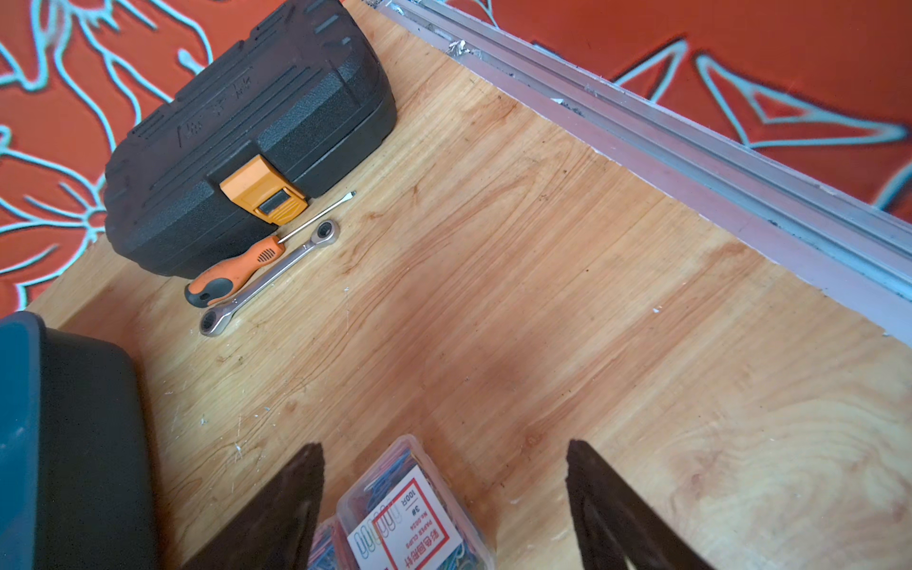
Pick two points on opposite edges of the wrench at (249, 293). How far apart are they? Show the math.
Real span ≈ 13.9 cm
Edges: (201, 332), (336, 223)
Apparent span = √((336 - 201)² + (332 - 223)²) = 174 px
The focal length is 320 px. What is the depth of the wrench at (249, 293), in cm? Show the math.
Distance = focal length · real span / apparent span = 320 · 13.9 / 174 = 25.6 cm
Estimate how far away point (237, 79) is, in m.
0.256
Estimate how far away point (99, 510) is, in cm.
18.5
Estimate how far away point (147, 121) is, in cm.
28.5
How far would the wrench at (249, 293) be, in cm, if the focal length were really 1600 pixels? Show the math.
Distance = focal length · real span / apparent span = 1600 · 13.9 / 174 = 127.8 cm
